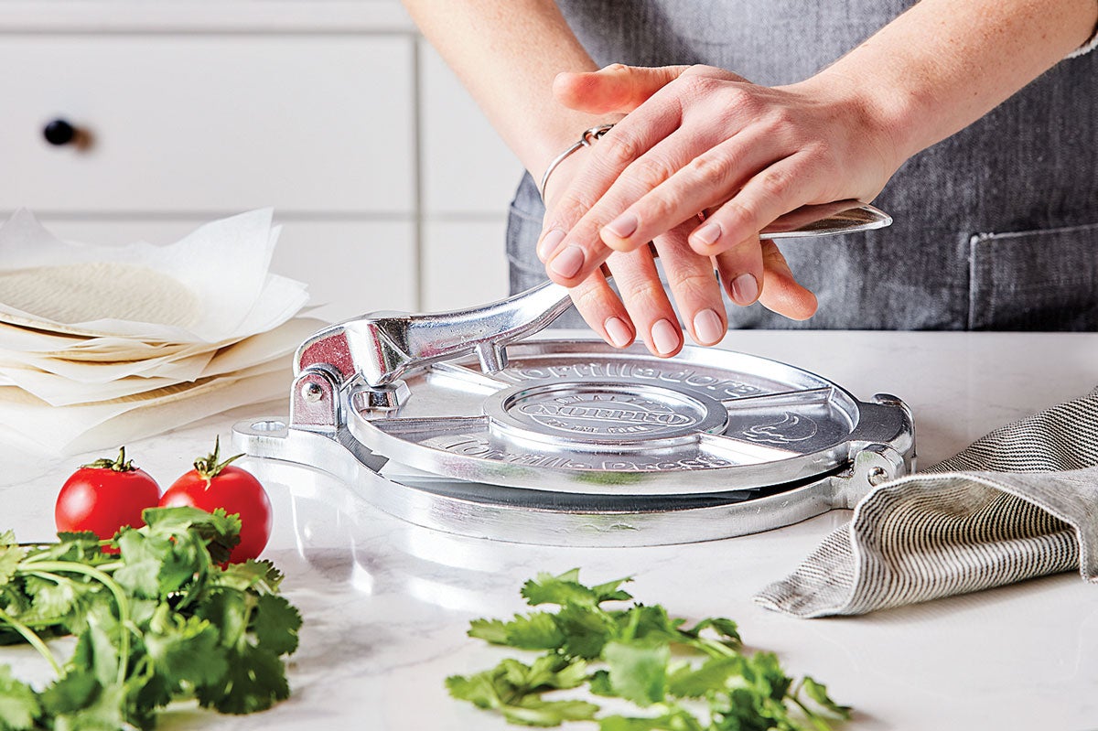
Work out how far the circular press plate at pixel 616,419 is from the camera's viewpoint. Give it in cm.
78.0

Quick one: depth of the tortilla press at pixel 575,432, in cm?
75.3

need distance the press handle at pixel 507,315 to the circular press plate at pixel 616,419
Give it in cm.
6.0

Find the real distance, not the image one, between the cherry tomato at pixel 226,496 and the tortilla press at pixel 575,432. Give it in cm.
14.4

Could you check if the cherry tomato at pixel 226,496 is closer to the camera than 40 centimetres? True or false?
False.

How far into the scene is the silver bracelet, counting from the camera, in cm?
87.3

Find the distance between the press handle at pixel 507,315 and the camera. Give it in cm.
78.2

